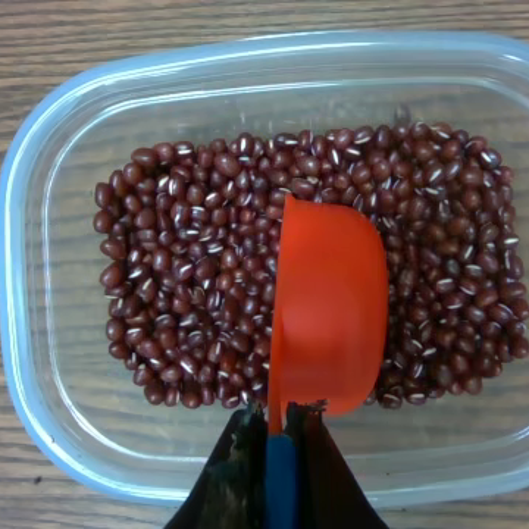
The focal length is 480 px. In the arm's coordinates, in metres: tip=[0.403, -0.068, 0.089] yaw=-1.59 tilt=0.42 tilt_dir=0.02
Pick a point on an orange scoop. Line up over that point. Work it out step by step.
Orange scoop: pixel (329, 321)
Going straight down, the gripper lands at: (292, 406)
Error right in the image ≈ 0.009 m
Error up in the image ≈ 0.021 m
Image right, in the arm's axes = (cos(yaw), sin(yaw)) = (cos(-1.59), sin(-1.59)) = (-0.019, -1.000)
Image up, in the arm's axes = (-sin(yaw), cos(yaw)) = (1.000, -0.019)
Move = error right × image right + error up × image up = 0.009 × (-0.019, -1.000) + 0.021 × (1.000, -0.019) = (0.021, -0.009) m
Target = tip + move = (0.403, -0.068) + (0.021, -0.009) = (0.424, -0.077) m
Length of the move = √(0.021² + (-0.009)²) = 0.023 m
Lined up to begin with (within 0.02 m)? 0.023 ≥ 0.02, so no
